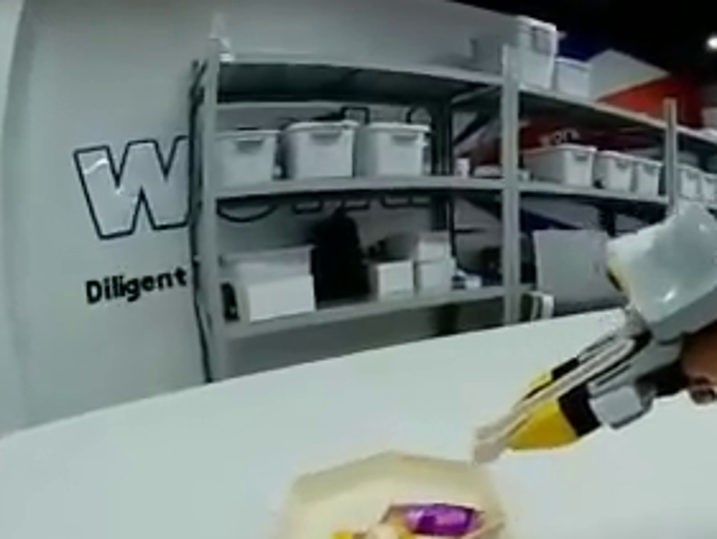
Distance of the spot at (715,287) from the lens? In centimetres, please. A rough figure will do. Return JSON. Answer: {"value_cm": 29}
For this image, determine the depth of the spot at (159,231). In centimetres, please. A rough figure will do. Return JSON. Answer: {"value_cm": 265}
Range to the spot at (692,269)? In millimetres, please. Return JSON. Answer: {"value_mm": 292}
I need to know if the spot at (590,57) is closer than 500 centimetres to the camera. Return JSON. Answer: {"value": true}
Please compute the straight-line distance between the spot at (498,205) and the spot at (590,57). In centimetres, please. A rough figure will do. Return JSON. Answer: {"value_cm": 175}
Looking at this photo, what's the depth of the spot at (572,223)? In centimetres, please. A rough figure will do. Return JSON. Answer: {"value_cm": 373}
